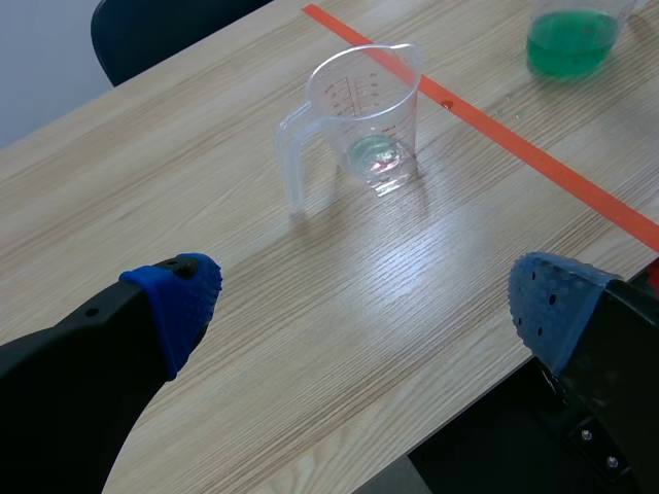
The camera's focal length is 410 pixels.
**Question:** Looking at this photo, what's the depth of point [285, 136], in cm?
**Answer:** About 32.3 cm

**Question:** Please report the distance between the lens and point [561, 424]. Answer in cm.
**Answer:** About 42.9 cm

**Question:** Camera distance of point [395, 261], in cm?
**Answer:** About 32.6 cm

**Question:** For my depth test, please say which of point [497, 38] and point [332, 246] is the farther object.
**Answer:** Point [497, 38]

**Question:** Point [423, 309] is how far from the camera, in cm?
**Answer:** About 30.0 cm

